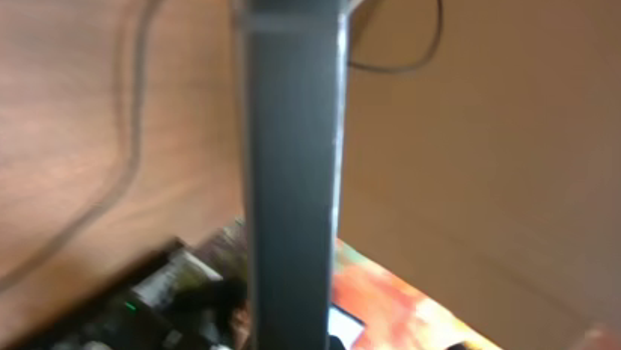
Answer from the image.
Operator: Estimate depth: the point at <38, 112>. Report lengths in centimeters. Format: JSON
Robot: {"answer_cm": 29.9}
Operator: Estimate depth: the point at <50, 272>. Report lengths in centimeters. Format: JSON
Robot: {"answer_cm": 42.1}
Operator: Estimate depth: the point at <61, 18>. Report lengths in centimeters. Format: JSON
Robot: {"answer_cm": 27.3}
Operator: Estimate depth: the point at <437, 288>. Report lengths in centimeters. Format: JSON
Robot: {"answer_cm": 96.8}
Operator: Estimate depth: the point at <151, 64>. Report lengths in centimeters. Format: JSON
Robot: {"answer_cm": 37.8}
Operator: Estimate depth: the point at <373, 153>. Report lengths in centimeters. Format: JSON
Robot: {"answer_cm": 94.7}
